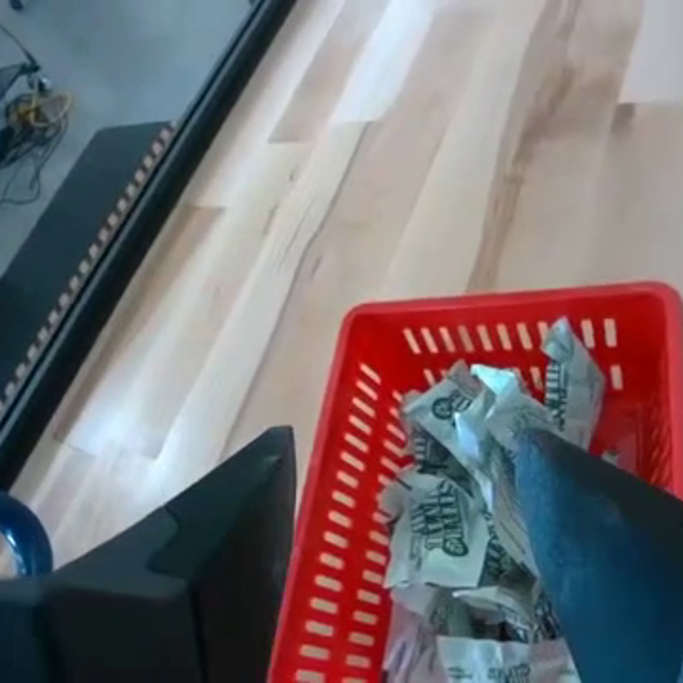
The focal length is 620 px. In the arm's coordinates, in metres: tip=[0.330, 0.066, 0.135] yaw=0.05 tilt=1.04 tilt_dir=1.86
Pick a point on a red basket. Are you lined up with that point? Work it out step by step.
Red basket: at (405, 338)
Going straight down, the gripper lands at: (504, 586)
Gap right in the image ≈ -0.023 m
Gap up in the image ≈ 0.092 m
Image right, in the arm's axes = (cos(yaw), sin(yaw)) = (cos(0.05), sin(0.05)) = (0.999, 0.050)
Image up, in the arm's axes = (-sin(yaw), cos(yaw)) = (-0.050, 0.999)
Move = gap right × image right + gap up × image up = -0.023 × (0.999, 0.050) + 0.092 × (-0.050, 0.999) = (-0.028, 0.091) m
Goal = tip + move = (0.330, 0.066) + (-0.028, 0.091) = (0.302, 0.157) m
Length of the move = √((-0.028)² + 0.091²) = 0.095 m
Lined up (within 0.02 m)? 0.095 ≥ 0.02, so no
